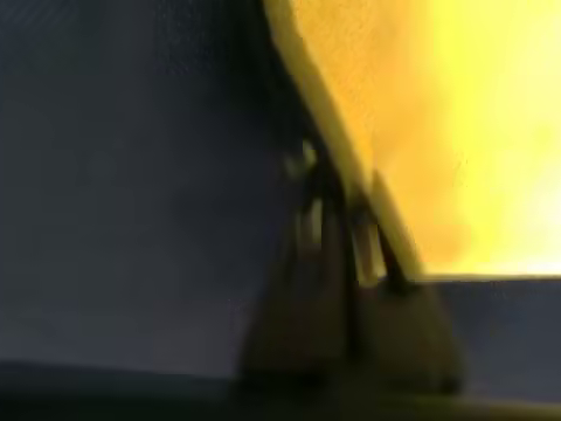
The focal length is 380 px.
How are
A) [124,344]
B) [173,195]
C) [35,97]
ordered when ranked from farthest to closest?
[124,344]
[173,195]
[35,97]

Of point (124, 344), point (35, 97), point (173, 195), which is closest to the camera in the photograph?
point (35, 97)

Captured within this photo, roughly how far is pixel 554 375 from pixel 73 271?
0.929ft

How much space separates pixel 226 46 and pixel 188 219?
0.058 metres

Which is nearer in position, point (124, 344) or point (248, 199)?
point (248, 199)

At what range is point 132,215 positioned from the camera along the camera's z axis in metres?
0.129

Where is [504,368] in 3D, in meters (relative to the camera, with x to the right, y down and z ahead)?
(0.134, 0.095, 0.220)

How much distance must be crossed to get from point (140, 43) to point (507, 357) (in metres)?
0.243

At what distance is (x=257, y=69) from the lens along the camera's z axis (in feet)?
0.362

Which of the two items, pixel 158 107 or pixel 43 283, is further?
pixel 43 283

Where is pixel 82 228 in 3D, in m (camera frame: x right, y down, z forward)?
(-0.066, 0.006, 0.128)

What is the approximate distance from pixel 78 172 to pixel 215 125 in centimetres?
4.4

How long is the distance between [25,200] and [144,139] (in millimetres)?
43

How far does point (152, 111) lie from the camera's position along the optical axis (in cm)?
11.2

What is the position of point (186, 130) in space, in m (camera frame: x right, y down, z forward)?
(-0.029, -0.024, 0.116)

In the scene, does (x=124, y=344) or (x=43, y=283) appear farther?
(x=124, y=344)

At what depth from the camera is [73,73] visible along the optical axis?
0.340 feet

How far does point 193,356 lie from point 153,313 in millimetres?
31

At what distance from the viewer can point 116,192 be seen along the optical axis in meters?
0.123

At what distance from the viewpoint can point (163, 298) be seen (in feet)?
0.491

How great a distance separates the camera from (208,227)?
0.136m

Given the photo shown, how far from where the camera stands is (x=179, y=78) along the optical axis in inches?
4.27

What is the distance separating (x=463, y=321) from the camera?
0.189 m
